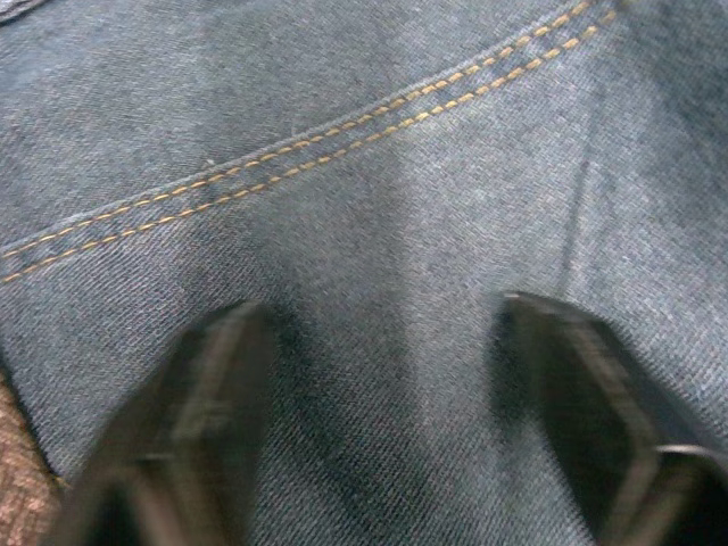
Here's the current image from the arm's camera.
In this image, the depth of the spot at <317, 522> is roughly 3.6 inches.
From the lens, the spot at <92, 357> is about 4.0 inches away.
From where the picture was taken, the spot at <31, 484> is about 3.8 inches away.
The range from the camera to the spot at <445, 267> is 3.9 inches.
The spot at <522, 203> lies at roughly 3.9 inches from the camera.
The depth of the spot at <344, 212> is 4.0 inches.
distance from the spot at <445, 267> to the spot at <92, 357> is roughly 3.3 inches
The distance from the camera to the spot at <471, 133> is 4.1 inches.
